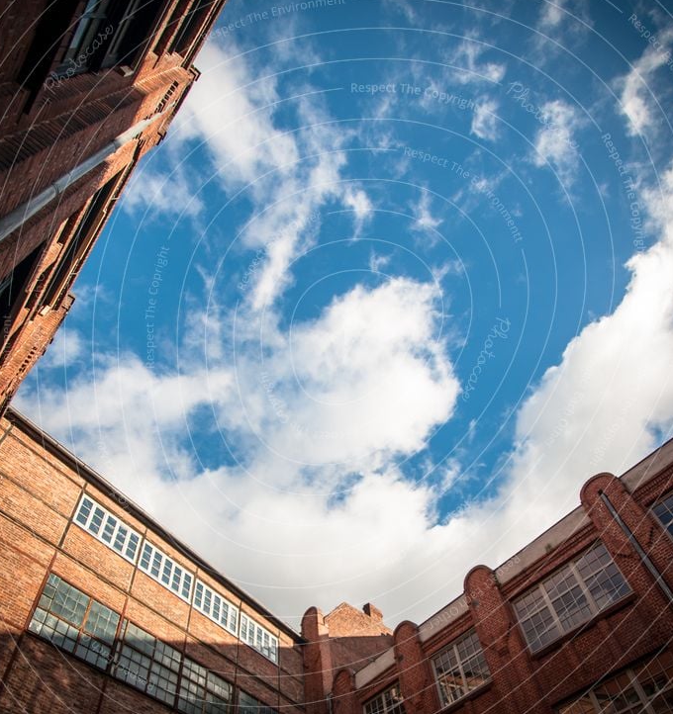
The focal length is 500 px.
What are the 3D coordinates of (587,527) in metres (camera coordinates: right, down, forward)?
(8.39, 5.70, 16.30)

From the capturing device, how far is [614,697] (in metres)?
13.4

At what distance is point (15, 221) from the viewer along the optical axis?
21.5 feet

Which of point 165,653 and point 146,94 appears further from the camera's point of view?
point 165,653

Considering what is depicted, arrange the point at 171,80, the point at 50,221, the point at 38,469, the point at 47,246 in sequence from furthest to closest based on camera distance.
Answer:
the point at 38,469, the point at 171,80, the point at 47,246, the point at 50,221

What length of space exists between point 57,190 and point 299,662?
26.3m

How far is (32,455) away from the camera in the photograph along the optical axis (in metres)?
16.9

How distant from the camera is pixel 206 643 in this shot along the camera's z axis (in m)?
20.1

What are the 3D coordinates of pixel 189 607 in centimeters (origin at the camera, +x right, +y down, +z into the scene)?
(-593, 1018, 2032)

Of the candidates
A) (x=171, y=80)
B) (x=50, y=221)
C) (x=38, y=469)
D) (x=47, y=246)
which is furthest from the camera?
(x=38, y=469)

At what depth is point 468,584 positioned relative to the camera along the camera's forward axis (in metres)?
19.3

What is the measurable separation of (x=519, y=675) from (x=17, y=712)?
46.7ft

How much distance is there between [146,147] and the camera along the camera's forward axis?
1512 centimetres

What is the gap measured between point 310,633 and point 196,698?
1059 centimetres

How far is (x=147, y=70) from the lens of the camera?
39.1 feet

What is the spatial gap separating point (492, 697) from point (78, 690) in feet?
42.0

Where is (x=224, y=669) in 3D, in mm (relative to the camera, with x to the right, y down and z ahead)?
(-4555, 12784, 20384)

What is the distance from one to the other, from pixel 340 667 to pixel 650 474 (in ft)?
64.7

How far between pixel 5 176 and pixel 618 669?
698 inches

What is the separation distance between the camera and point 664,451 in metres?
15.2

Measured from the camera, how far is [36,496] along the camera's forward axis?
1614 cm

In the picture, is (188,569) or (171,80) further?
(188,569)

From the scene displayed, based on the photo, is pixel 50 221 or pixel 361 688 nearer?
pixel 50 221
